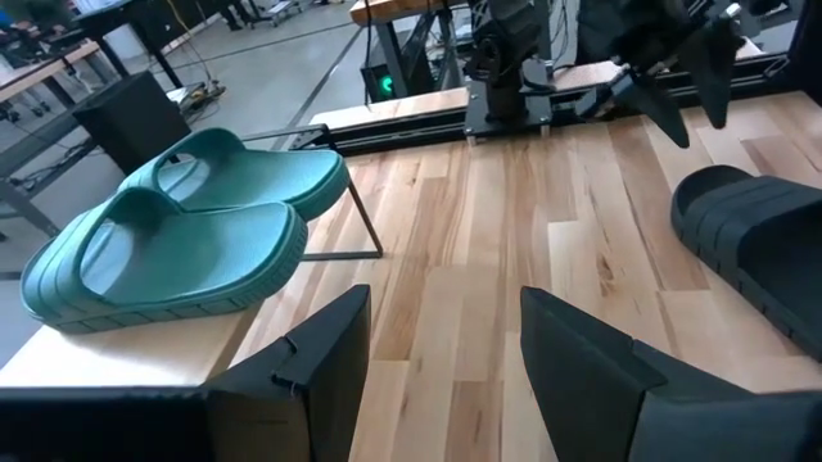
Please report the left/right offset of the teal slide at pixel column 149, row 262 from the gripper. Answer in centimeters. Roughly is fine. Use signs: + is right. -21
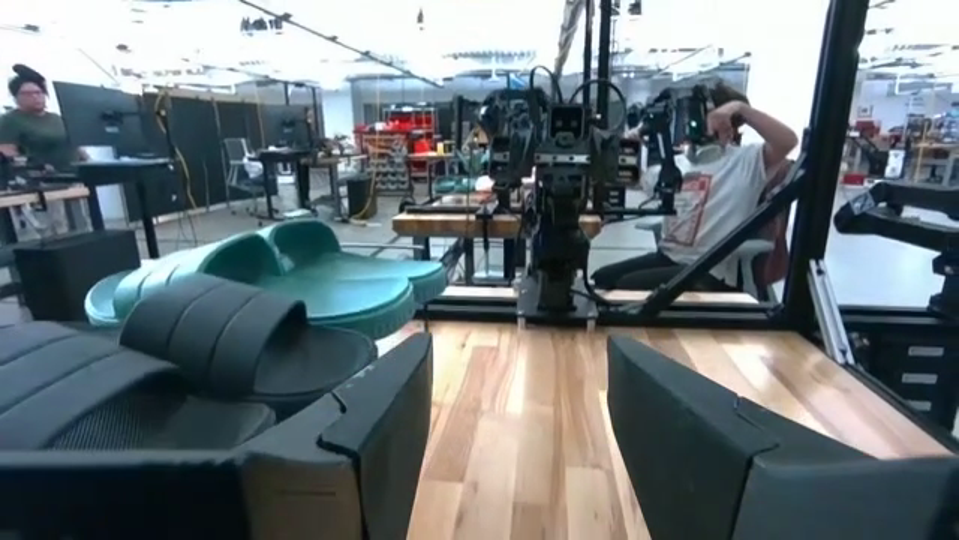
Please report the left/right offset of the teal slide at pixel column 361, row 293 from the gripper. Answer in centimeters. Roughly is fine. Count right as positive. -10
